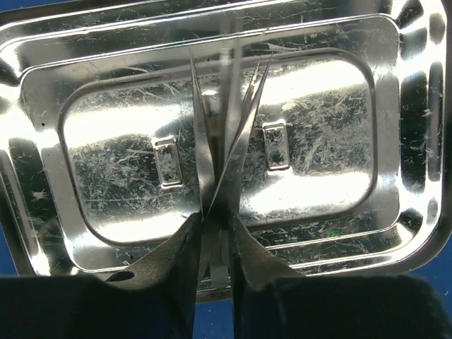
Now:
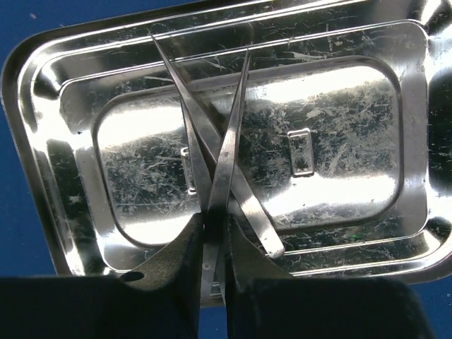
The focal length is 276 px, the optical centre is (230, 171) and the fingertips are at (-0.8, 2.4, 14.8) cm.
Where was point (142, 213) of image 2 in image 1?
[112, 209]
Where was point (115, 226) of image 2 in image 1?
[83, 223]
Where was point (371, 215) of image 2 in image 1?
[346, 209]
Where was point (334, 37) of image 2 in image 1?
[309, 29]
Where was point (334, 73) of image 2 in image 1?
[309, 65]
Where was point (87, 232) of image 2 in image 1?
[53, 230]
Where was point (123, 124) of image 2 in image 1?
[91, 116]
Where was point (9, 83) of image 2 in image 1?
out of view
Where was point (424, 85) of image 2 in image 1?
[396, 80]
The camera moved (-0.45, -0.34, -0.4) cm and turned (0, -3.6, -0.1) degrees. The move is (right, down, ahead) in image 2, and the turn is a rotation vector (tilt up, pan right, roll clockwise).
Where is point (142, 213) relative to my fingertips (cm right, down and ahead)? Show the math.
Same point in image 1: (112, 209)
Lens distortion: small
Corrected for the turn = (112, 209) rotated by (0, 3.6, 0.1) degrees = (132, 208)
Shift in x = 132 - 142 = -10 px
Pixels from centre = 132 - 230 = -98 px
Depth = (focal length * move right - pixels from centre * move ahead) / shift = (276 * (-0.45) - (-98) * (-0.4)) / (-10) = (-124.2 - 39.2) / (-10) = -163.4 / (-10) = 16.3 cm
Right of the camera = (x - centre x) * depth / focal length = (142 - 230) * 16.3 / 276 = -5.2 cm
Down from the camera = (y - centre y) * depth / focal length = (213 - 171) * 16.3 / 276 = 2.5 cm
Offset = (right, down, depth) - fingertips = (-5.2, 2.5, 16.3) - (-0.8, 2.4, 14.8) = (-4.4, 0.1, 1.5) cm
If I closed now, would that point be between the fingertips? maybe
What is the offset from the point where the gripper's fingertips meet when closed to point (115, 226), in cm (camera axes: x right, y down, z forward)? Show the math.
Same point in image 1: (83, 223)
Lens distortion: small
Corrected for the turn = (83, 223) rotated by (0, 3.6, 0.1) degrees = (104, 221)
Shift in x = 104 - 115 = -11 px
Pixels from centre = 104 - 230 = -126 px
Depth = (focal length * move right - pixels from centre * move ahead) / shift = (276 * (-0.45) - (-126) * (-0.4)) / (-11) = (-124.2 - 50.4) / (-11) = -174.6 / (-11) = 15.9 cm
Right of the camera = (x - centre x) * depth / focal length = (115 - 230) * 15.9 / 276 = -6.6 cm
Down from the camera = (y - centre y) * depth / focal length = (226 - 171) * 15.9 / 276 = 3.2 cm
Offset = (right, down, depth) - fingertips = (-6.6, 3.2, 15.9) - (-0.8, 2.4, 14.8) = (-5.8, 0.8, 1.1) cm
If I closed now, would that point be between the fingertips? no
